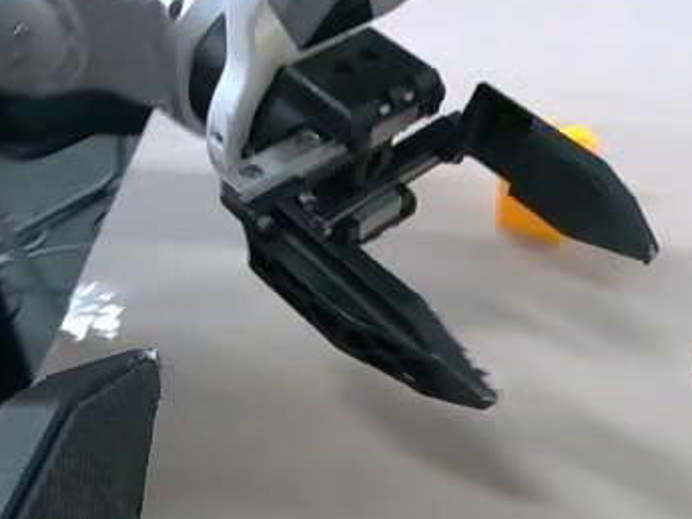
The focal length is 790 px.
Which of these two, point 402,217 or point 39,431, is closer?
point 39,431

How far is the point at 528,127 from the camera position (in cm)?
24.7

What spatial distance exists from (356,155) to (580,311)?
0.395 feet

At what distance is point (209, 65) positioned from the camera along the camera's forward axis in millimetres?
242

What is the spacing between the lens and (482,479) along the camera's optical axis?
0.24m

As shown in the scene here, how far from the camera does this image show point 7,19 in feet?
0.86

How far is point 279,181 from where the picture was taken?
0.22 meters

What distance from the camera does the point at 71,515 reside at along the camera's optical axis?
7.2 cm

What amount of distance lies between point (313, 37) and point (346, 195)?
0.06 m

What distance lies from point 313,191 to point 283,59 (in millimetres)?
38

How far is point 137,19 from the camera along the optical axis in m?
0.25

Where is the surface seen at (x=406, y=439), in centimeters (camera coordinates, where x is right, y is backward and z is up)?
(2.0, -25.5, -5.9)

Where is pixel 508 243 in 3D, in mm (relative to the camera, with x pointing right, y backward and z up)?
(68, -330, 7)

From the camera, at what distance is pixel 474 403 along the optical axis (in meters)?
0.19

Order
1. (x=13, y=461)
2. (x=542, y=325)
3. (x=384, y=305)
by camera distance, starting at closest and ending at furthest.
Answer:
1. (x=13, y=461)
2. (x=384, y=305)
3. (x=542, y=325)

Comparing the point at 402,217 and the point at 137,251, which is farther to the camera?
the point at 137,251

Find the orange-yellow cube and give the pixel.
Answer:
(516, 215)

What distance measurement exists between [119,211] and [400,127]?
0.23 metres
